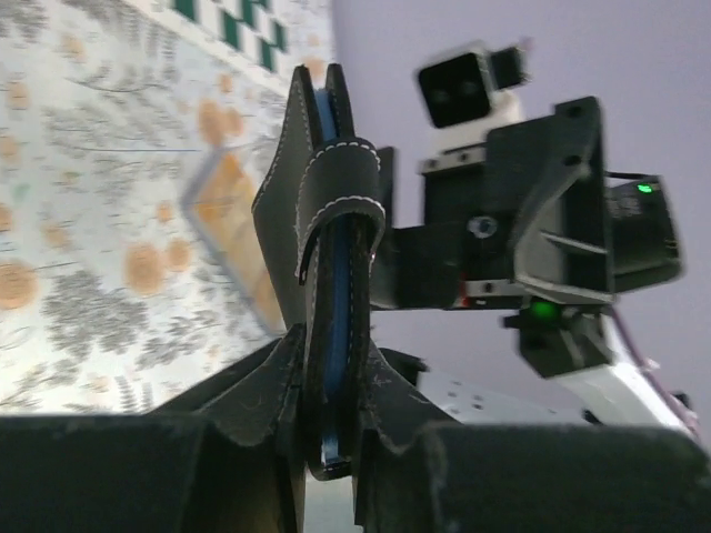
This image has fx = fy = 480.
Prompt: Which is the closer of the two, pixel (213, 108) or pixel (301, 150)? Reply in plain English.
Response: Pixel (301, 150) is closer to the camera.

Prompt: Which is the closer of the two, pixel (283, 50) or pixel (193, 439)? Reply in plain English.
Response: Pixel (193, 439) is closer to the camera.

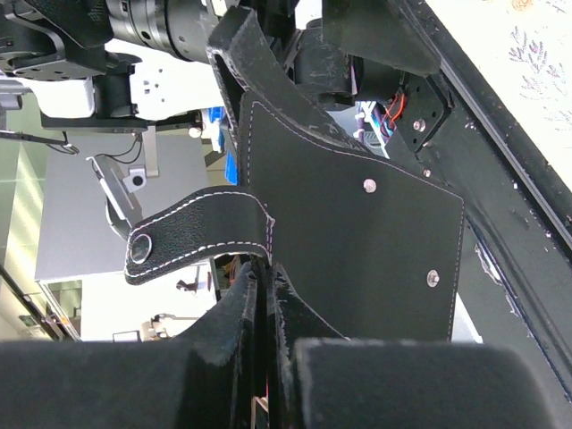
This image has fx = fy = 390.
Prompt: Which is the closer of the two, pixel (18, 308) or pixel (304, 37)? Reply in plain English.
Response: Pixel (304, 37) is closer to the camera.

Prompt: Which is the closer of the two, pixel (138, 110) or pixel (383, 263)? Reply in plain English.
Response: Pixel (383, 263) is closer to the camera.

